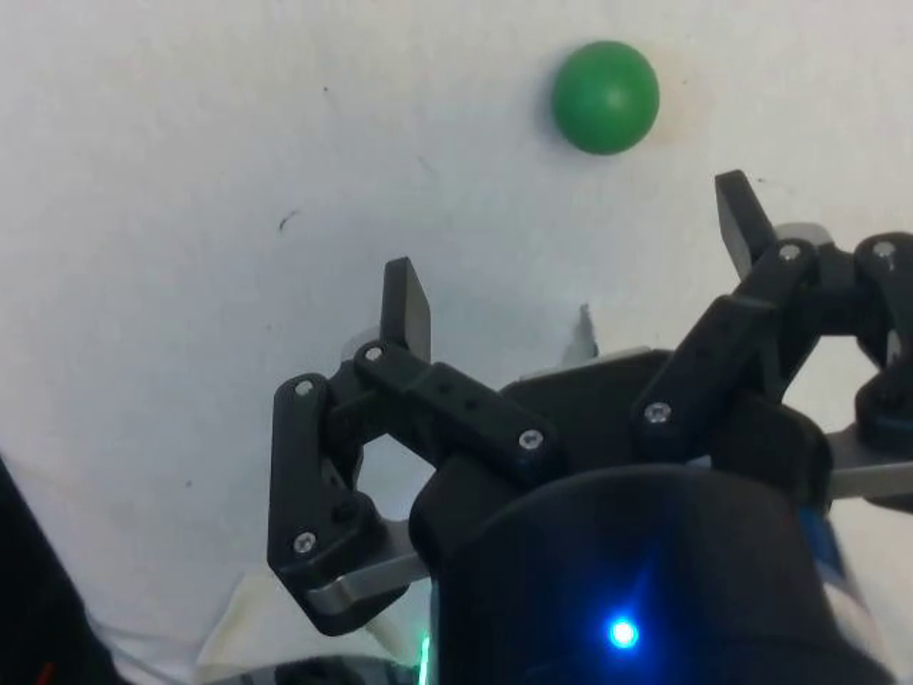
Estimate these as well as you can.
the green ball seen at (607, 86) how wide 4.2cm.
